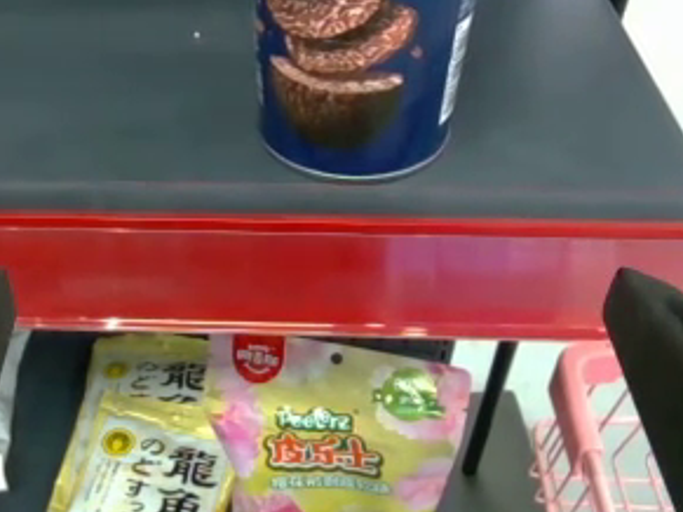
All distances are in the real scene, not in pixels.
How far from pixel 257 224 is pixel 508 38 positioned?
0.154m

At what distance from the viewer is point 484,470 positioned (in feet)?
3.917

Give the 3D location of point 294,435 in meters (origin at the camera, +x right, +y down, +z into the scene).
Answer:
(-0.033, 0.124, 0.520)

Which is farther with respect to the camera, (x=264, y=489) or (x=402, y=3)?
(x=264, y=489)

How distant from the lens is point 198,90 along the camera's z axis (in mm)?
301

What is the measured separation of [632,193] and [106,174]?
17.9cm

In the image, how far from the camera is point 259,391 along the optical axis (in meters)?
0.516

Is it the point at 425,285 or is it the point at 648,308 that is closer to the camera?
the point at 648,308

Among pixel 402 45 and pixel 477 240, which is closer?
pixel 402 45

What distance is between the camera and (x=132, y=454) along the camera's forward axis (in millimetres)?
623

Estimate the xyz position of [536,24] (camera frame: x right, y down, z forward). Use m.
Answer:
(0.082, -0.099, 0.352)

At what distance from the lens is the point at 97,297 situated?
256mm

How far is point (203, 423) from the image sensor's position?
2.154ft

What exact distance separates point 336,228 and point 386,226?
0.054 feet

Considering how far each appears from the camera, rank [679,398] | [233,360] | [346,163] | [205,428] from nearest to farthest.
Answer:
[679,398] → [346,163] → [233,360] → [205,428]

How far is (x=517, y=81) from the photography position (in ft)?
1.044

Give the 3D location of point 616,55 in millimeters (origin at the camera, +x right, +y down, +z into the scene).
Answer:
(110, -81, 337)

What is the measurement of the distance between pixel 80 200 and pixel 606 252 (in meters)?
0.181

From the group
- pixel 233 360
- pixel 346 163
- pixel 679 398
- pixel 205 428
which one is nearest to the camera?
pixel 679 398

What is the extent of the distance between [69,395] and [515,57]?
545mm

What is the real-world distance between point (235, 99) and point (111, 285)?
8.9 centimetres

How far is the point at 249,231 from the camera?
0.252 m

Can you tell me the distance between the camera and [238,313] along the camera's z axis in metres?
0.264
